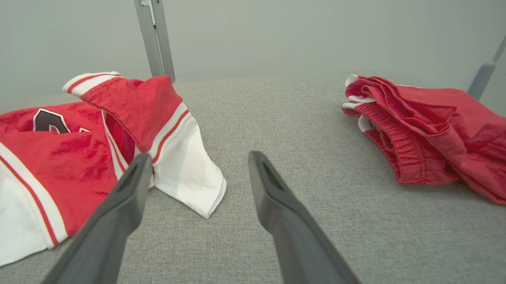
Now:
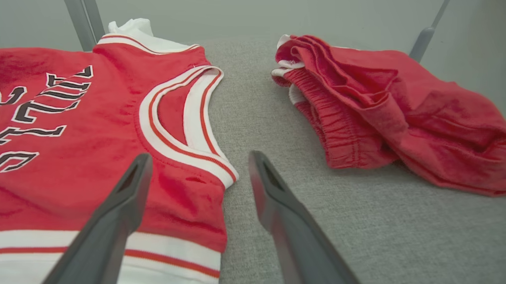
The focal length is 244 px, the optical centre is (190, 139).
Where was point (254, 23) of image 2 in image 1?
[308, 58]
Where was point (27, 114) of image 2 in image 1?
hidden
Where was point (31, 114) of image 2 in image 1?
hidden
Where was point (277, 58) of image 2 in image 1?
[347, 94]
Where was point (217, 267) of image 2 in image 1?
hidden
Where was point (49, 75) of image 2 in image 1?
hidden
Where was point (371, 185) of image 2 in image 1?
[437, 199]
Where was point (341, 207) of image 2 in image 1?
[412, 215]
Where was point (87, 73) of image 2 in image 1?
hidden
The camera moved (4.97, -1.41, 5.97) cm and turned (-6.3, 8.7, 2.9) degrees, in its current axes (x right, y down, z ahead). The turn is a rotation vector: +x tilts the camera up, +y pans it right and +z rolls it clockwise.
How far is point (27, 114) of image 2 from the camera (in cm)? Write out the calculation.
In image 1: hidden, so can't triangulate
Depth by eye ~ 22.3 cm
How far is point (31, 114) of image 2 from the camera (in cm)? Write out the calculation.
In image 1: hidden, so can't triangulate
Depth by eye ~ 22.3 cm
